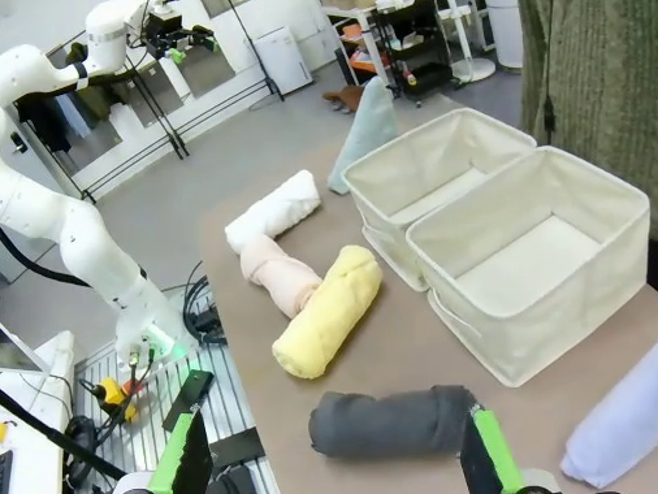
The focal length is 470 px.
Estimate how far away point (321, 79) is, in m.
4.08
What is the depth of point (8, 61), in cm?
73.9
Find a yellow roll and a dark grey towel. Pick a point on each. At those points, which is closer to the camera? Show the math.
Yellow roll: at (320, 328), depth ~ 67.2 cm
Dark grey towel: at (412, 423), depth ~ 51.2 cm
Depths: 51.2 < 67.2
Answer: dark grey towel
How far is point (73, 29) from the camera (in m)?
3.27
